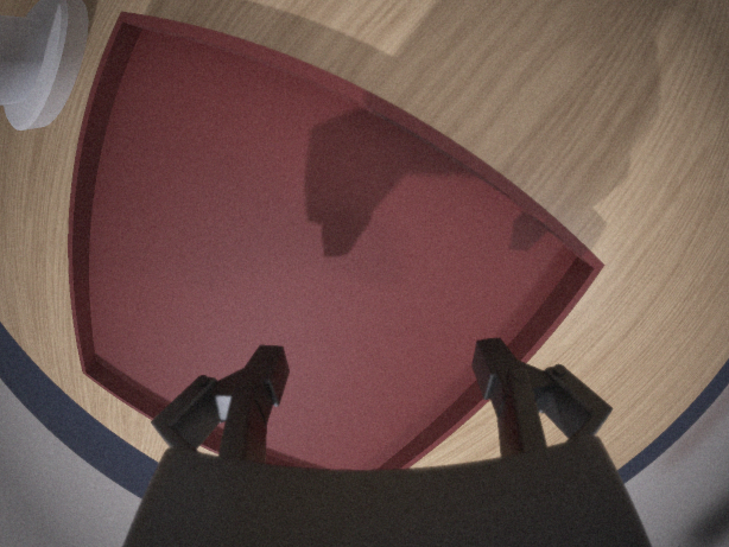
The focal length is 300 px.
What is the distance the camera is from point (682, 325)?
0.499 feet

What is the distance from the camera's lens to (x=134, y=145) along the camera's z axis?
0.355 ft

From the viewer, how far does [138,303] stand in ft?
0.478

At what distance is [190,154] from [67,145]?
104 mm

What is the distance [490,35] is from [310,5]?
0.075 m

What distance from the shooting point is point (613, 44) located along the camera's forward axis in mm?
82

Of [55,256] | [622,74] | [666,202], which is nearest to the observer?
[622,74]

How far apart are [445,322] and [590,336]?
4.17 inches

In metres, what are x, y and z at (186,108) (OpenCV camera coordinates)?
(-0.078, -0.072, 0.103)

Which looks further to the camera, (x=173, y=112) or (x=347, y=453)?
(x=347, y=453)

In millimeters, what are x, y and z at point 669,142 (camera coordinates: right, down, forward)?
(175, -76, 98)

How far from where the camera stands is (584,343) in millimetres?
155

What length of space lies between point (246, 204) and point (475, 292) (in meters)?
0.112

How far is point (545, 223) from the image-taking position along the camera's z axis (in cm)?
10.6

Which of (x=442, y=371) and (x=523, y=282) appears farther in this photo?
(x=442, y=371)

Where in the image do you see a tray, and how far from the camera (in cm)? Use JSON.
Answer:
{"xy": [297, 247], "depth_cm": 13.0}

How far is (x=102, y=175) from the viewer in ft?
0.371

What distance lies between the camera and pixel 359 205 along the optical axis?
122 millimetres
